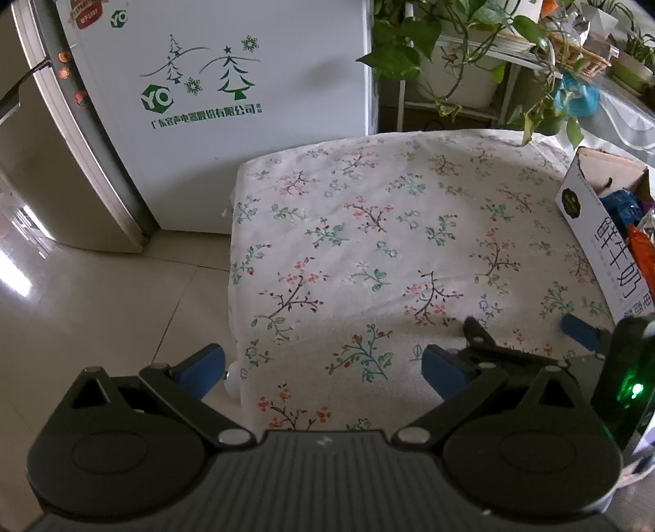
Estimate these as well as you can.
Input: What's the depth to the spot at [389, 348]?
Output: About 225 millimeters.
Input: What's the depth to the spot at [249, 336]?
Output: About 241 millimeters.
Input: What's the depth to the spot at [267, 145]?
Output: About 449 millimeters.
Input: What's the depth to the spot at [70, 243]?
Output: About 730 millimeters.
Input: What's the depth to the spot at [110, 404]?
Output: About 61 millimeters.
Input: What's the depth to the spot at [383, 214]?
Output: About 312 millimeters.
